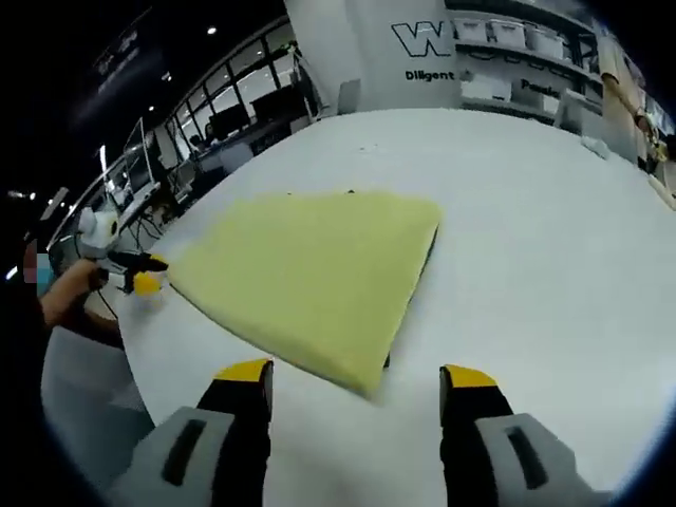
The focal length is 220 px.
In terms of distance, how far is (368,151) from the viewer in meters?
0.433

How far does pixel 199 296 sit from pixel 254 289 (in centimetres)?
9.4

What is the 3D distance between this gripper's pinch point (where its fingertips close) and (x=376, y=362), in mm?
18

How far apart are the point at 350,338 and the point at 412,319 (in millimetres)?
49

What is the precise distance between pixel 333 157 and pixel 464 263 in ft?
1.260

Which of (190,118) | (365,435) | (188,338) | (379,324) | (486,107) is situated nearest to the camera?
(365,435)

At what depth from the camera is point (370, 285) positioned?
191mm

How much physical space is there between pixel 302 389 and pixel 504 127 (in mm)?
782

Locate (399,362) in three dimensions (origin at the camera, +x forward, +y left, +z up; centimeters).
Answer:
(14.0, -3.4, -6.8)

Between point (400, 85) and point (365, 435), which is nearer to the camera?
point (365, 435)

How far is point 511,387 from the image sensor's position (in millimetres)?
103

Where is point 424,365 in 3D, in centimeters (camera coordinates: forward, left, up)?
(13.4, -5.0, -6.9)

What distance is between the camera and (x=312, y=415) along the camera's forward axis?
12.6 centimetres

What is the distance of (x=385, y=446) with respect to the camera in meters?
0.103

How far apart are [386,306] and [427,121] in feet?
2.105

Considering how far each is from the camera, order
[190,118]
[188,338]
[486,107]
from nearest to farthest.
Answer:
[188,338] → [486,107] → [190,118]

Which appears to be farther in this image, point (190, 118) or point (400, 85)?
point (190, 118)

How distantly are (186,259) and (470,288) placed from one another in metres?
0.410

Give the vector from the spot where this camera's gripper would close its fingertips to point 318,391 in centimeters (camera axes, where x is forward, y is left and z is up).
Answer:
(1.1, 3.3, -3.4)

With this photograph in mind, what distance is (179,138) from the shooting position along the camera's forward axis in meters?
3.990

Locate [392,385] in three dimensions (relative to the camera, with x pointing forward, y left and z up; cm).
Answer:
(13.1, -2.8, -8.0)

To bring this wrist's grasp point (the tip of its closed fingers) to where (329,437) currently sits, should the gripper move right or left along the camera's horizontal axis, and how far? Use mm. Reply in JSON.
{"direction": "left", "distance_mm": 25}

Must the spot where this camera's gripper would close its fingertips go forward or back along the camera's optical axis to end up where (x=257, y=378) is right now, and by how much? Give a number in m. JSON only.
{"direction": "back", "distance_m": 0.045}

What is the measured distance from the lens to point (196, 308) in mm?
227

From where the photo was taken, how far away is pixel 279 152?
2.099ft

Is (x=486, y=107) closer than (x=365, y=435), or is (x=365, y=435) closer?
(x=365, y=435)

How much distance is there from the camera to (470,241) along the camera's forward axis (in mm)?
199
